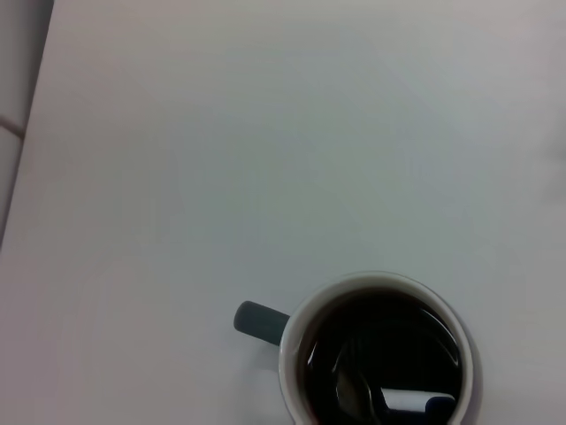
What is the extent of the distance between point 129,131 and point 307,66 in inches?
5.54

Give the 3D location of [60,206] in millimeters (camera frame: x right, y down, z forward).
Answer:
(-160, -6, 401)

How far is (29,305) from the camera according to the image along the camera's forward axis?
380 millimetres

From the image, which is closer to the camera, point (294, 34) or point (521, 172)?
point (521, 172)

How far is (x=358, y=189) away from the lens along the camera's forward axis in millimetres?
342

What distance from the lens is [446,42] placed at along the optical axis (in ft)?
1.174

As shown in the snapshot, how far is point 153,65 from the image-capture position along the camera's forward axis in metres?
0.420

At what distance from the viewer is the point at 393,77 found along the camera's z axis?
0.360 m

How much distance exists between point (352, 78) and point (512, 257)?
0.510 feet

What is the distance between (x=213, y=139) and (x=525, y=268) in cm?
21.7

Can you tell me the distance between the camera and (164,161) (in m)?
0.389

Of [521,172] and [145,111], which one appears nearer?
[521,172]

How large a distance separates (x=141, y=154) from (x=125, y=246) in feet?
0.230

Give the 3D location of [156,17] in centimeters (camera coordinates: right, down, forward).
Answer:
(-9.7, -15.8, 43.5)

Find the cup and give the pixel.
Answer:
[258, 321]

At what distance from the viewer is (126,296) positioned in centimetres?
36.2

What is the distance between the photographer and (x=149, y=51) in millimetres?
425

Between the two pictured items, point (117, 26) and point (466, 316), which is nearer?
point (466, 316)
